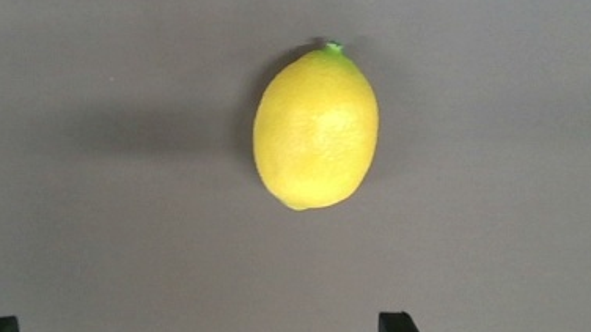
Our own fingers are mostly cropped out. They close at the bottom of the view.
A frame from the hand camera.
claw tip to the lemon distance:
14.4 cm.
